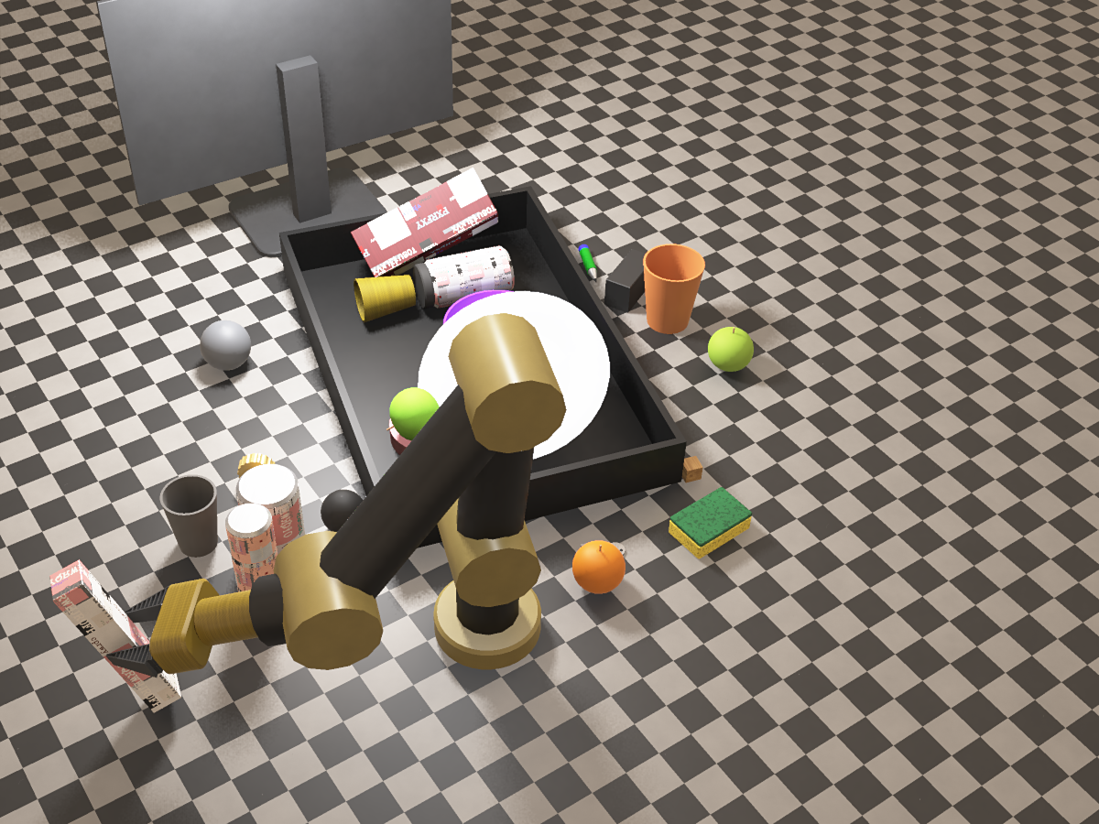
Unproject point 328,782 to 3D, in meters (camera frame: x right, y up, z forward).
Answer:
(-0.240, -0.401, 1.540)

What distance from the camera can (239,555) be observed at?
164.2 centimetres

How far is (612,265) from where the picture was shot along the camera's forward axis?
2.21 meters

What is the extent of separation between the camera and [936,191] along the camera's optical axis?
2.38 metres

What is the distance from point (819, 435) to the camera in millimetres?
1952

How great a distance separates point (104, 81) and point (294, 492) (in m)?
1.21

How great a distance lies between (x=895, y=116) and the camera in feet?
8.38

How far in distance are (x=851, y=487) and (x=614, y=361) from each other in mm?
373

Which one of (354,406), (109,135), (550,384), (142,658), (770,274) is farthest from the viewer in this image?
(109,135)

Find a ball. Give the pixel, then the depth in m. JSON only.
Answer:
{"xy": [225, 345], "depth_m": 1.964}

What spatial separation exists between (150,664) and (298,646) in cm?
17.7

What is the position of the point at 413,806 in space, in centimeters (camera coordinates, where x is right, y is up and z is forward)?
(-14.6, -42.2, 152.2)

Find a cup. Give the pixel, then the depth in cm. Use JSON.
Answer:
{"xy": [671, 286], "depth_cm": 202.1}

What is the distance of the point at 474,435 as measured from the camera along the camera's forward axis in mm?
1394

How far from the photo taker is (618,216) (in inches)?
90.87

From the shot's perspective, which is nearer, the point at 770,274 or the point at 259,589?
the point at 259,589

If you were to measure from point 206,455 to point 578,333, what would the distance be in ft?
1.72

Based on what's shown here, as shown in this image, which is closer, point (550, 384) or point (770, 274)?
point (550, 384)

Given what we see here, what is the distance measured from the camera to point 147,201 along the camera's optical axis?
2116 millimetres
